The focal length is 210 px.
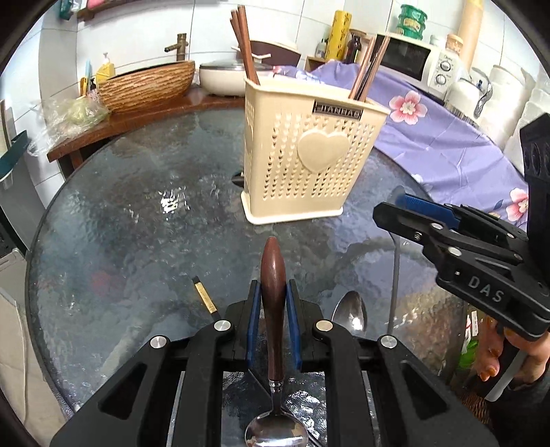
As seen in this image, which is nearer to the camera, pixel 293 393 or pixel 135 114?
pixel 293 393

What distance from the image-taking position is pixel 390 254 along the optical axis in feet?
0.82

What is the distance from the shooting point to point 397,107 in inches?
24.78

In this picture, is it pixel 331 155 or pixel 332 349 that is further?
pixel 331 155

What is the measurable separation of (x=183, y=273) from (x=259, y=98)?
0.575 feet

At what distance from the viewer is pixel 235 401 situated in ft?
0.41

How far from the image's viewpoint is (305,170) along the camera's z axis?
0.21 meters

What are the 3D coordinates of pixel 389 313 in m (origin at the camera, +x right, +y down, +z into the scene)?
(0.127, 0.090, 0.195)

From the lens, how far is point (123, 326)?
14.6cm

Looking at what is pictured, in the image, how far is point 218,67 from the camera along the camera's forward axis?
531mm

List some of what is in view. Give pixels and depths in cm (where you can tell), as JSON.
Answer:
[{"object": "cream perforated utensil holder", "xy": [303, 151], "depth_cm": 18.7}, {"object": "metal spoon", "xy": [273, 309], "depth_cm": 11.7}, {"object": "round glass table", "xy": [137, 220]}, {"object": "pot", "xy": [226, 74], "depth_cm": 54.3}, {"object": "black-and-gold chopstick", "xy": [204, 295], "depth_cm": 18.5}, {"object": "microwave", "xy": [412, 58]}]

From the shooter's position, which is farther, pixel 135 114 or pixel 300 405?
pixel 135 114

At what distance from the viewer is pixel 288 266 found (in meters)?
0.22

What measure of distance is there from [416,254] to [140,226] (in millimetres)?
380

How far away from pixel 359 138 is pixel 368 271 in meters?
0.15

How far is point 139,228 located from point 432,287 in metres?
0.39

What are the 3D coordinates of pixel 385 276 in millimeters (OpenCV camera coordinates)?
(135, 55, 227)

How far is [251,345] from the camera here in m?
0.07
